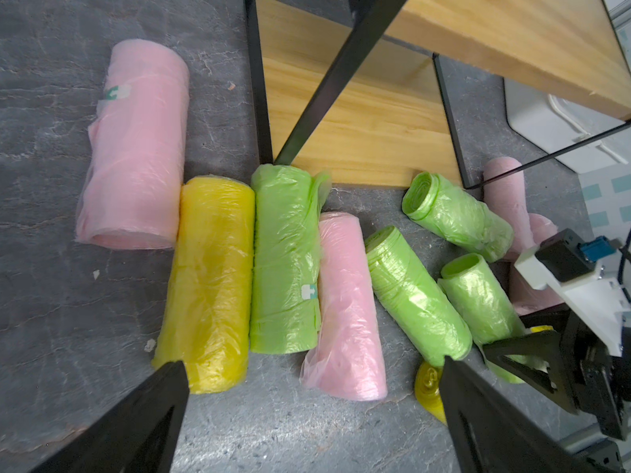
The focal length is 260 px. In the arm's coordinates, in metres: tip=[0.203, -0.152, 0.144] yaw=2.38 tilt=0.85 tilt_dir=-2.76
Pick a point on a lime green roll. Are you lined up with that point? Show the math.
Lime green roll: pixel (292, 196)
Where the gripper would land if lowered straight down: (248, 347)
Gap right in the picture: about 0.024 m
Gap up in the picture: about 0.103 m
Picture right, in the arm's axes = (cos(yaw), sin(yaw)) = (cos(2.38), sin(2.38)) = (-0.724, 0.690)
Picture up, in the arm's axes = (-sin(yaw), cos(yaw)) = (-0.690, -0.724)
Move = gap right * picture right + gap up * picture up = 0.024 * (-0.724, 0.690) + 0.103 * (-0.690, -0.724) = (-0.088, -0.058) m
Goal = tip + move = (0.203, -0.152) + (-0.088, -0.058) = (0.115, -0.210) m
Length of the move = sqrt((-0.088)^2 + (-0.058)^2) = 0.105 m
Lined up (within 0.02 m)? 0.105 >= 0.02, so no
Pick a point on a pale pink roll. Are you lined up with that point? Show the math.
Pale pink roll: pixel (129, 205)
Where the gripper would land if lowered straight down: (248, 347)
Gap right in the picture: about -0.081 m
Gap up in the picture: about 0.079 m
Picture right, in the arm's axes = (cos(yaw), sin(yaw)) = (cos(2.38), sin(2.38)) = (-0.724, 0.690)
Picture up, in the arm's axes = (-sin(yaw), cos(yaw)) = (-0.690, -0.724)
Move = gap right * picture right + gap up * picture up = -0.081 * (-0.724, 0.690) + 0.079 * (-0.690, -0.724) = (0.004, -0.113) m
Goal = tip + move = (0.203, -0.152) + (0.004, -0.113) = (0.207, -0.265) m
Length of the move = sqrt(0.004^2 + (-0.113)^2) = 0.113 m
Lined up (within 0.02 m)? 0.113 >= 0.02, so no
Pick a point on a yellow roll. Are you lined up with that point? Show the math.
Yellow roll: pixel (208, 309)
Where the gripper would land if lowered straight down: (248, 347)
Gap right in the picture: about -0.030 m
Gap up in the picture: about 0.023 m
Picture right, in the arm's axes = (cos(yaw), sin(yaw)) = (cos(2.38), sin(2.38)) = (-0.724, 0.690)
Picture up, in the arm's axes = (-sin(yaw), cos(yaw)) = (-0.690, -0.724)
Move = gap right * picture right + gap up * picture up = -0.030 * (-0.724, 0.690) + 0.023 * (-0.690, -0.724) = (0.006, -0.037) m
Goal = tip + move = (0.203, -0.152) + (0.006, -0.037) = (0.209, -0.189) m
Length of the move = sqrt(0.006^2 + (-0.037)^2) = 0.037 m
Lined up (within 0.02 m)? 0.037 >= 0.02, so no
